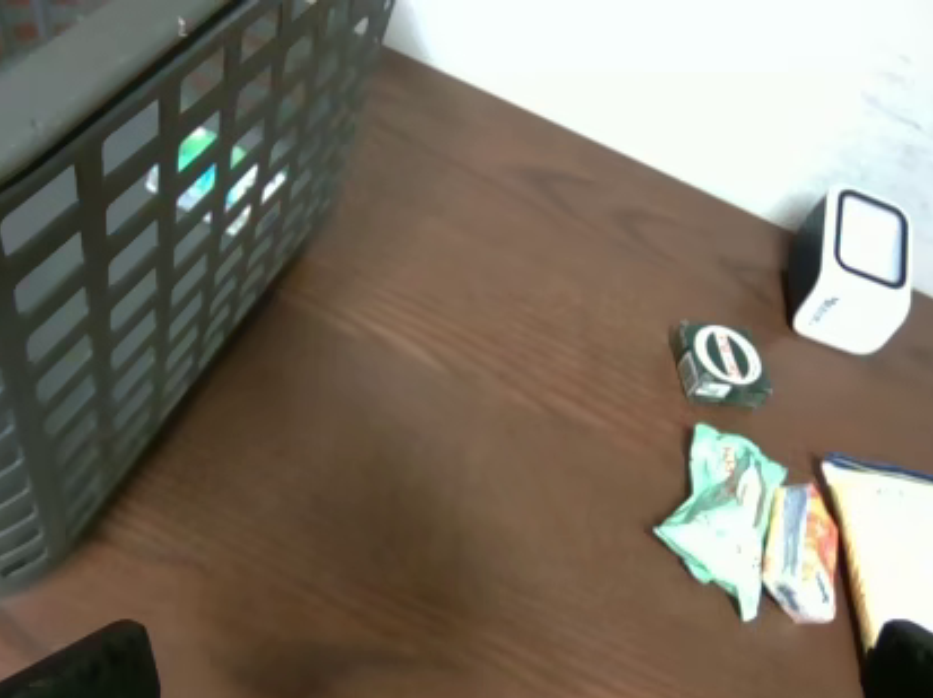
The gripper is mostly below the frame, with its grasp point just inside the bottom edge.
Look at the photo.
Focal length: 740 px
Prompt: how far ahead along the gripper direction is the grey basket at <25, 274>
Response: Approximately 10.5 cm

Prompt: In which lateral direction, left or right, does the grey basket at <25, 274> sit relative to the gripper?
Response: Left

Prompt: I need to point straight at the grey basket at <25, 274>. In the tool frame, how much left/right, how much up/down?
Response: Left: 11.8 cm, up: 2.3 cm

